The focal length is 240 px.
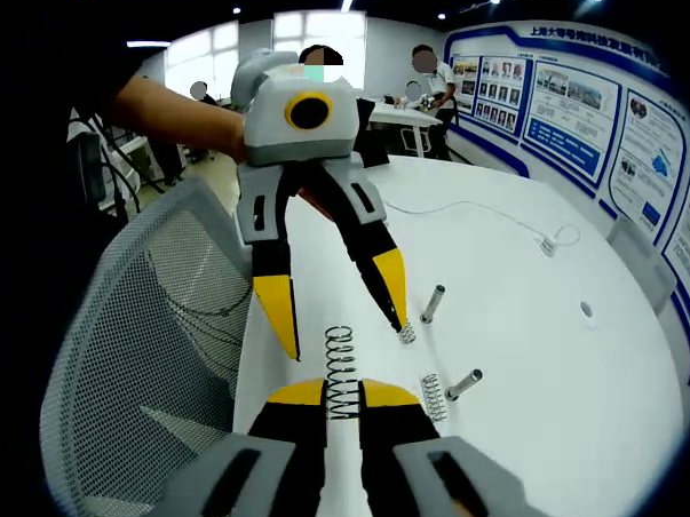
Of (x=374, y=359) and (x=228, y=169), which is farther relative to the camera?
(x=228, y=169)

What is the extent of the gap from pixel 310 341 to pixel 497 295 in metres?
0.280

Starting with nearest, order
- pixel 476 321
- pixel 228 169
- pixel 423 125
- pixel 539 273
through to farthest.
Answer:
pixel 476 321
pixel 539 273
pixel 423 125
pixel 228 169

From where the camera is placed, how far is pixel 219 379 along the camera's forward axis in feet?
0.790

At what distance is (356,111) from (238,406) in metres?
0.273

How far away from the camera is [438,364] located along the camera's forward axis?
9.32 inches

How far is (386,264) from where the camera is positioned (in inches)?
5.61

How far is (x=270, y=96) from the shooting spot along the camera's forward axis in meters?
0.107

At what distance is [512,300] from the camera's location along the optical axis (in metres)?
0.307

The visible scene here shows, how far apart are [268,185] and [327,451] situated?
22.4cm

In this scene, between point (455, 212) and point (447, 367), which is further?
point (455, 212)

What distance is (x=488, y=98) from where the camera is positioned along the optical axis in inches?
94.15

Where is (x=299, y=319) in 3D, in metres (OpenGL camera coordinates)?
(-0.055, -0.073, -0.277)

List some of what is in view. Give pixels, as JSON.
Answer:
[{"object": "spring", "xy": [341, 370]}]

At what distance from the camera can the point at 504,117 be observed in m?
2.200

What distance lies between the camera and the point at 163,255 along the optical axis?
21.8cm

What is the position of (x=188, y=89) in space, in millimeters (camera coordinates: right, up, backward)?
(-3017, 3307, -3056)

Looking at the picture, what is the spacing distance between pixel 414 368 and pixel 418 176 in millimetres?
552
